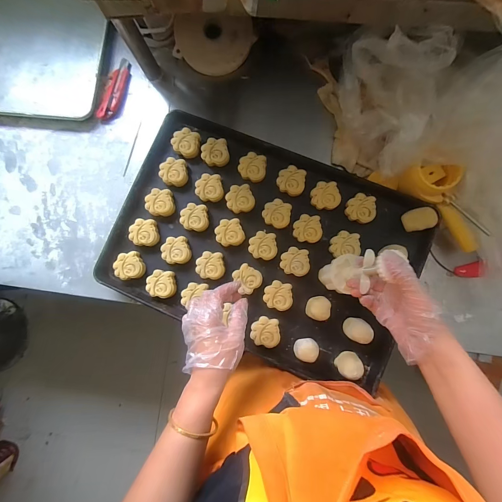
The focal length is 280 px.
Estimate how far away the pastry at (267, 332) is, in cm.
55.0
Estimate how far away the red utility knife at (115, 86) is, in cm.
65.4
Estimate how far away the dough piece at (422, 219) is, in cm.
54.5
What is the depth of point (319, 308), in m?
0.528
